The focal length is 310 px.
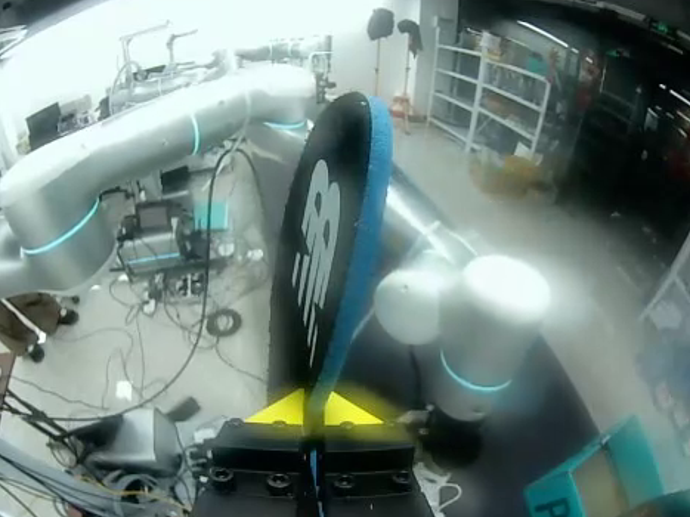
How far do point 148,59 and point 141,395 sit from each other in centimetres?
363.1

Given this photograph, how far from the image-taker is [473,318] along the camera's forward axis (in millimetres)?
264

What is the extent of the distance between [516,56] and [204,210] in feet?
12.656

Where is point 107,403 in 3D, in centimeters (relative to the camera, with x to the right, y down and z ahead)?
(-121.5, 74.1, 112.8)

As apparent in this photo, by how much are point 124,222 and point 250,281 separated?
3.148ft

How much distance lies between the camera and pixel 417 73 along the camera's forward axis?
4343 millimetres

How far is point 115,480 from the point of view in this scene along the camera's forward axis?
2.206ft

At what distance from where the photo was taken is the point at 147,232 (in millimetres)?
1695

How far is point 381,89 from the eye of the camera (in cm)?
442.8

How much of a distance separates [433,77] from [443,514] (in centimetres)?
546.0

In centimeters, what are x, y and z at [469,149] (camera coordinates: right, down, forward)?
(175.9, -153.2, 396.4)

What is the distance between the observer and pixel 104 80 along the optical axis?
10.023 ft

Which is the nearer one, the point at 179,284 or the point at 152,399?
the point at 152,399

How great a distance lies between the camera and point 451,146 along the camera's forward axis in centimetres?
420.2

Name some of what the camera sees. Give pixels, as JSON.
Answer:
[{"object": "insole", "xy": [325, 257]}]

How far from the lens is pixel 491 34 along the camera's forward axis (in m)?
2.931

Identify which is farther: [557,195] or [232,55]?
[557,195]

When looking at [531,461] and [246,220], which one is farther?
[246,220]
